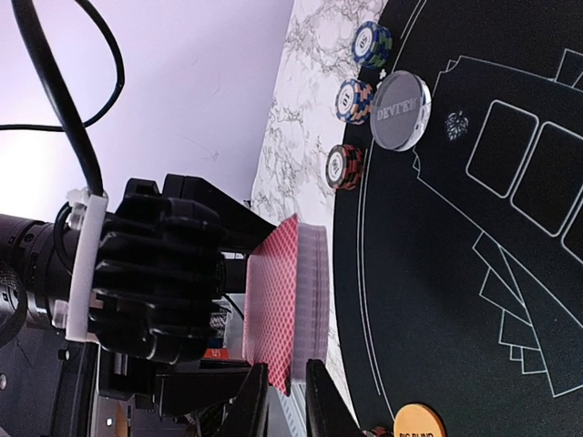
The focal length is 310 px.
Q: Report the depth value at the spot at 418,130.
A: Estimated at 191 mm.
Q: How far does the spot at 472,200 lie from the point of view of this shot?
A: 153 mm or so.
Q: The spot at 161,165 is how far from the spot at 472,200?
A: 626 mm
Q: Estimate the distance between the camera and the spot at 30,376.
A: 3196 mm, roughly.
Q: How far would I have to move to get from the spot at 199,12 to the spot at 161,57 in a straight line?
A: Straight line: 114 mm.
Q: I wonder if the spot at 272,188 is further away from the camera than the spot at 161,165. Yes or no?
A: no
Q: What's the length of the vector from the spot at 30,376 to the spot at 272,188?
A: About 5237 mm apart.
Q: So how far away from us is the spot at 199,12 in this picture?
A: Somewhere near 489 mm.
